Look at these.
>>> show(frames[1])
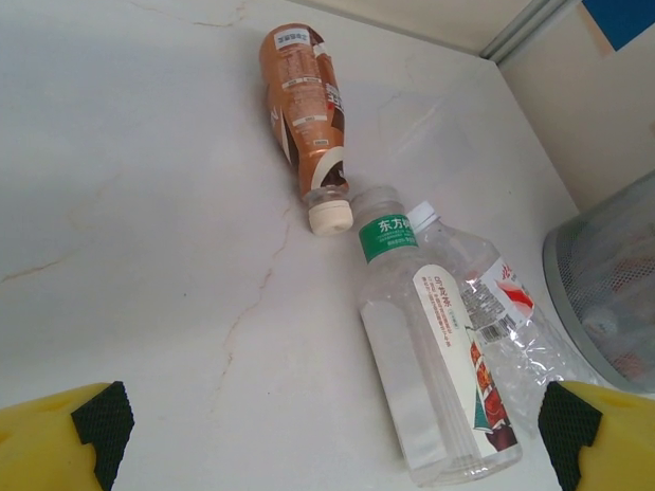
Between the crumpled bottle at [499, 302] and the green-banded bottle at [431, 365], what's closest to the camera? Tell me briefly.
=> Should be the green-banded bottle.
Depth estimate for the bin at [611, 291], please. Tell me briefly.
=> That's 0.404 m.
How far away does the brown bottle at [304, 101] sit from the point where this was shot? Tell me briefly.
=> I'd say 0.308 m.
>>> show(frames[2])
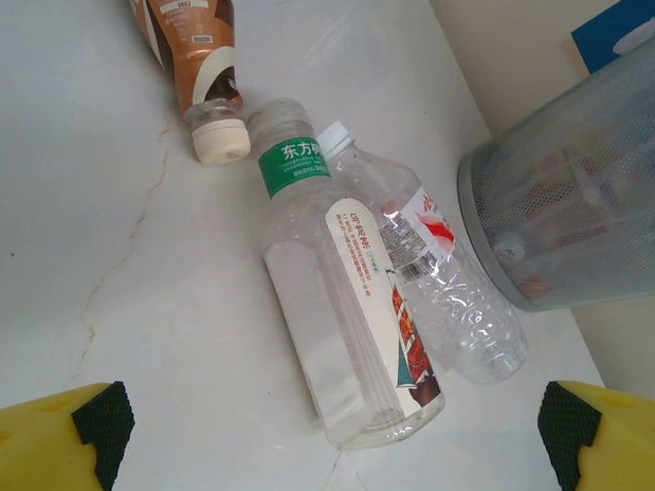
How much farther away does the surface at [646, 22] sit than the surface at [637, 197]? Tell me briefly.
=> 0.151 m, approximately.
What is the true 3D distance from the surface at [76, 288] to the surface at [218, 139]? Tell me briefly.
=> approx 0.107 m
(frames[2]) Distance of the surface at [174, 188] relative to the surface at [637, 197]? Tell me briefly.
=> Approximately 0.352 m.
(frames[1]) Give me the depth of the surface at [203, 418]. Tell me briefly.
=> Approximately 0.224 m.
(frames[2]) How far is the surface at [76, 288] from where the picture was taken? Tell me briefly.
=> It's 0.187 m away.
